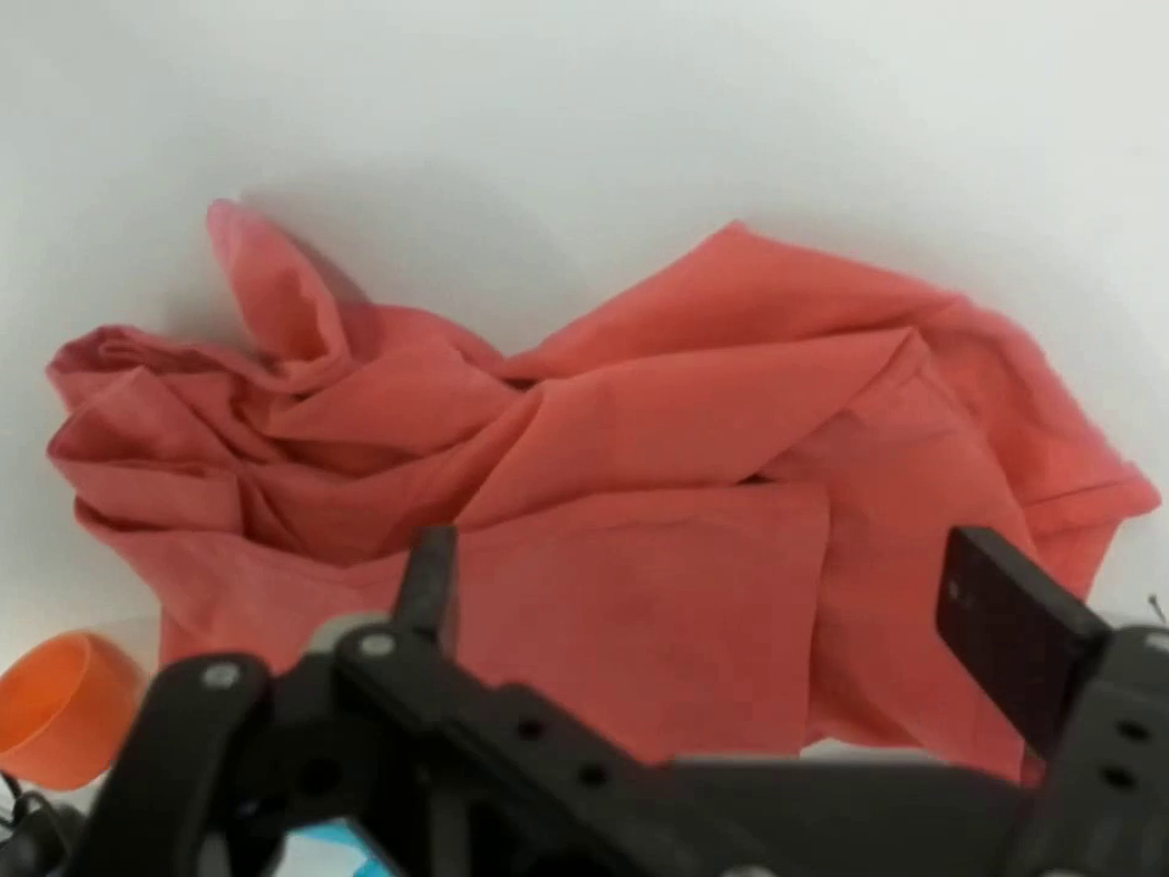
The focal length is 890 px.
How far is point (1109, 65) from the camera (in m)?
0.22
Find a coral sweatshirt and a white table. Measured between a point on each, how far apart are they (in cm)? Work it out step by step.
Coral sweatshirt: at (666, 420), depth ≈ 26.2 cm
White table: at (519, 111), depth ≈ 24.5 cm
Offset across the image ≈ 9.5 cm
Depth offset = 26.2 - 24.5 = 1.7 cm
Distance = √(offset across the image² + depth offset²) = √(9.5² + 1.7²) = 9.7 cm
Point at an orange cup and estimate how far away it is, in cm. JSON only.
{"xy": [52, 708], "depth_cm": 37.3}
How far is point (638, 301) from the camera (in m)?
0.26
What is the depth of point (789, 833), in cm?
8.5
